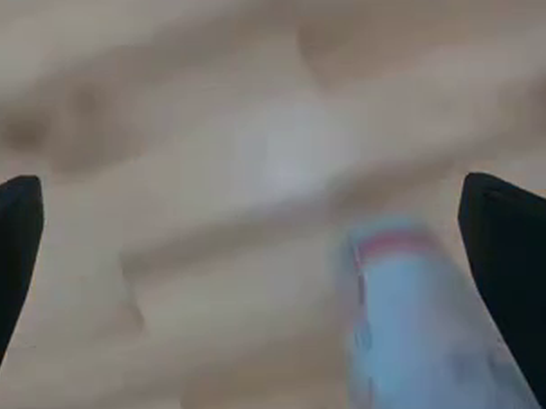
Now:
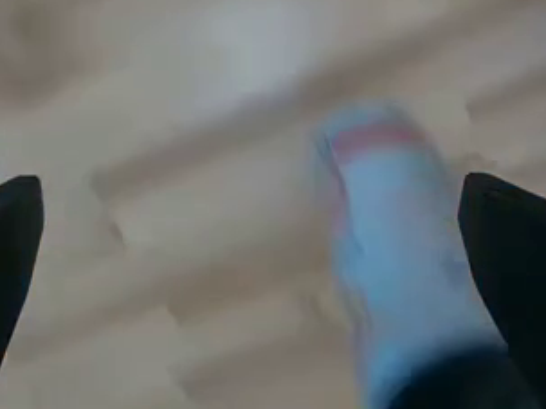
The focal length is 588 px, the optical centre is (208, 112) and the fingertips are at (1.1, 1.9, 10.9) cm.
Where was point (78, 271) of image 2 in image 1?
[96, 352]
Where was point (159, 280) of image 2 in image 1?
[174, 371]
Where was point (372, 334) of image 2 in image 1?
out of view
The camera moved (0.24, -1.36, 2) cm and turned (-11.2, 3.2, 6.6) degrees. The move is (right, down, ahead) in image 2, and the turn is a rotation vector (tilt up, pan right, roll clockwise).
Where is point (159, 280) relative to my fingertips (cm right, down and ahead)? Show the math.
Same point in image 1: (174, 371)
Lens distortion: small
Without the rotation = (174, 371) rotated by (11.2, -3.2, -6.6) degrees = (166, 248)
Disparity in y = 248 - 280 = -32 px
Pixels from centre = 248 - 112 = 136 px
Depth = (focal length * move down - pixels from centre * move ahead) / disparity = (588 * (-1.36) - 136 * 2) / (-32) = (-799.68 - 272) / (-32) = -1071.68 / (-32) = 33.5 cm
Right of the camera = (x - centre x) * depth / focal length = (159 - 208) * 33.5 / 588 = -2.8 cm
Down from the camera = (y - centre y) * depth / focal length = (280 - 112) * 33.5 / 588 = 9.6 cm
From the fingertips = (right, down, depth) - fingertips = (-2.8, 9.6, 33.5) - (1.1, 1.9, 10.9) = (-3.9, 7.7, 22.6) cm
Between the fingers? no
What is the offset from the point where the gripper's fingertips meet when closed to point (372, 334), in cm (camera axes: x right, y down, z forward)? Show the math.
Same point in image 1: out of view, so can't triangulate
Depth ~ 16.3 cm
Right of the camera = (x - centre x) * depth / focal length = (372 - 208) * 16.3 / 588 = 4.5 cm
Down from the camera = (y - centre y) * depth / focal length = (334 - 112) * 16.3 / 588 = 6.2 cm
From the fingertips = (right, down, depth) - fingertips = (4.5, 6.2, 16.3) - (1.1, 1.9, 10.9) = (3.4, 4.3, 5.4) cm
Between the fingers? no
